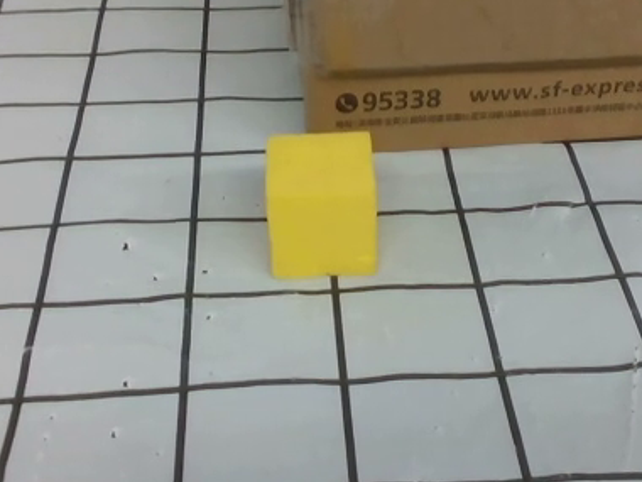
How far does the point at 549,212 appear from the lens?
14.70 inches

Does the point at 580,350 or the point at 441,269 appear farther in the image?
the point at 441,269

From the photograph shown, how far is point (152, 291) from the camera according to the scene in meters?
0.343

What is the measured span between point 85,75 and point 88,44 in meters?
0.026

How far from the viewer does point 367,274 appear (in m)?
0.348

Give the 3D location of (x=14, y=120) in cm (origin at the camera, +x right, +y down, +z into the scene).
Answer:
(-12.3, -4.8, 41.9)

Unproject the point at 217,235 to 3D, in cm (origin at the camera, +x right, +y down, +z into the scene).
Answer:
(-3.7, -0.2, 36.4)

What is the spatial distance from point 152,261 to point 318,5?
0.342 ft

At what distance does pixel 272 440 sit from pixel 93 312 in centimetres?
8.1

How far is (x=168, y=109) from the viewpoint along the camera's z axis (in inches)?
16.80

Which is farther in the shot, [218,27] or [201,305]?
[218,27]

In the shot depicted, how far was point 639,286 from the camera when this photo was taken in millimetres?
343

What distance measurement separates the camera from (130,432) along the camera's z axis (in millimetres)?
298

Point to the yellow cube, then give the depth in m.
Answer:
(323, 203), 0.328 m

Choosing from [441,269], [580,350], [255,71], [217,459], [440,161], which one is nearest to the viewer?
[217,459]

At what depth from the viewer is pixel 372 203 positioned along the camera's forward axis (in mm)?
329

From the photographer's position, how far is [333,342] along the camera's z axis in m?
0.324

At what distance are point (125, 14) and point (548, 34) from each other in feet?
0.700
